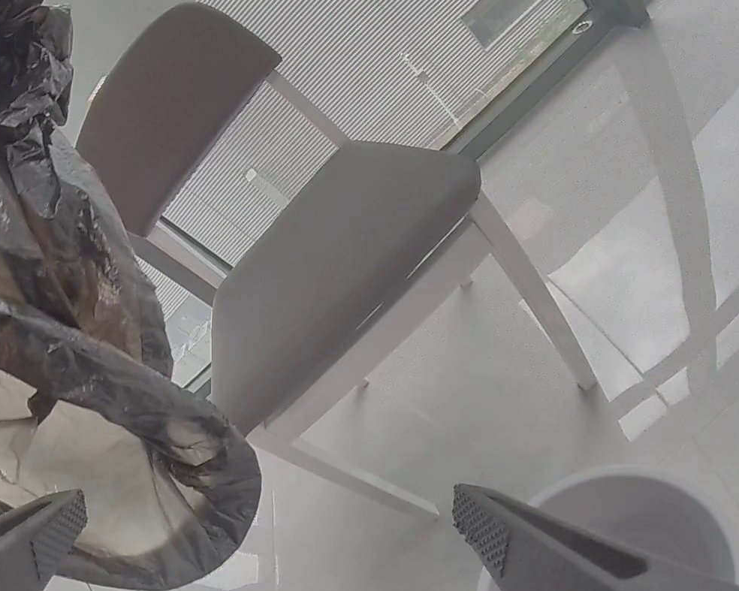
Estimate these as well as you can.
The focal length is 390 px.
- For this image, is pixel (574,379) less than 300mm away from the camera? (Y/N)
- N
- Depth estimate for pixel (367,128), please. Give it in millimeters. Reply in plain English.
- Close to 1086mm.
- the camera and pixel (529,447) more than 400mm apart? (Y/N)
- Y
- Compare the depth of pixel (420,293) and pixel (338,101); which is closer to the camera? Reply in plain English.
- I'd say pixel (420,293).
- From where the camera stands, is pixel (562,248) or pixel (535,200) closer? Reply in plain English.
- I'd say pixel (562,248).
